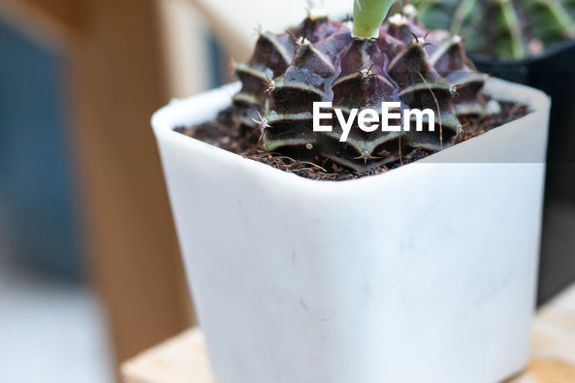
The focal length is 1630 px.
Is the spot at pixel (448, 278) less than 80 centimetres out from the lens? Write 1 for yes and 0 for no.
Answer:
1
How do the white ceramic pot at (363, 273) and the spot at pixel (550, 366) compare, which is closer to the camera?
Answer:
white ceramic pot at (363, 273)
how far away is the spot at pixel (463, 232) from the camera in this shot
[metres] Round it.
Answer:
0.34
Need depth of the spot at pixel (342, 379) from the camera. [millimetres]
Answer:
330
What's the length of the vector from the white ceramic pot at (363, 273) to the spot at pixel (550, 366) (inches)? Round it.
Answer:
3
